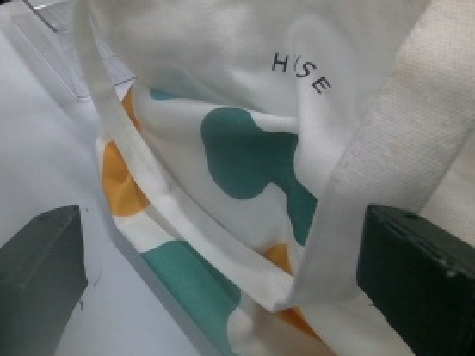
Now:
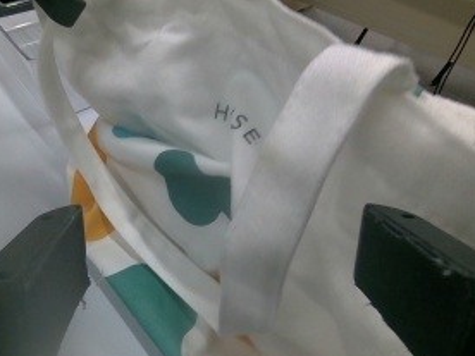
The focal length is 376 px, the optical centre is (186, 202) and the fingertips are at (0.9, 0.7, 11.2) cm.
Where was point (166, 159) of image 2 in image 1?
[215, 118]
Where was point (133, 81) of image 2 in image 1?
[180, 30]
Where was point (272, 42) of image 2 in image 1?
out of view
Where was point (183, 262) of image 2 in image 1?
[225, 237]
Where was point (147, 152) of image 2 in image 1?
[192, 112]
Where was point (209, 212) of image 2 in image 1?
[255, 182]
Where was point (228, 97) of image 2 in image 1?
[288, 45]
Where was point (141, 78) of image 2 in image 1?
[190, 26]
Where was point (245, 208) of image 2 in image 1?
[363, 139]
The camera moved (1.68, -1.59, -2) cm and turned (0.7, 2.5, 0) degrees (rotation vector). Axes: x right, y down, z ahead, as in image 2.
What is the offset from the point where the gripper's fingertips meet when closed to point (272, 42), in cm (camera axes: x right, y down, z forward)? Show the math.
In image 1: out of view, so can't triangulate
Depth by eye ≈ 17.0 cm
Right of the camera = (x − centre x) × depth / focal length = (272 − 186) × 17.0 / 376 = 3.9 cm
Down from the camera = (y − centre y) × depth / focal length = (42 − 202) × 17.0 / 376 = -7.2 cm
Offset = (right, down, depth) − fingertips = (3.9, -7.2, 17.0) − (0.9, 0.7, 11.2) = (3.0, -7.9, 5.8) cm
Would the fingertips close on that exact spot? no
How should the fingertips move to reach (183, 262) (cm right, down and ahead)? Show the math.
In image 1: (225, 237)
Lens distortion: small
Without the rotation = (225, 237) rotated by (-0.7, -2.5, 0) degrees = (209, 242)
Shift in x = 209 − 183 = 26 px
Pixels from centre = 209 − 186 = 23 px
Depth = (focal length × move right − pixels from centre × move ahead) / shift = (376 × 1.68 − 23 × (-2)) / 26 = (631.68 − (-46)) / 26 = 677.68 / 26 = 26.1 cm
Right of the camera = (x − centre x) × depth / focal length = (183 − 186) × 26.1 / 376 = -0.2 cm
Down from the camera = (y − centre y) × depth / focal length = (262 − 202) × 26.1 / 376 = 4.2 cm
Offset = (right, down, depth) − fingertips = (-0.2, 4.2, 26.1) − (0.9, 0.7, 11.2) = (-1.1, 3.5, 14.9) cm
Would the fingertips close on that exact spot? no
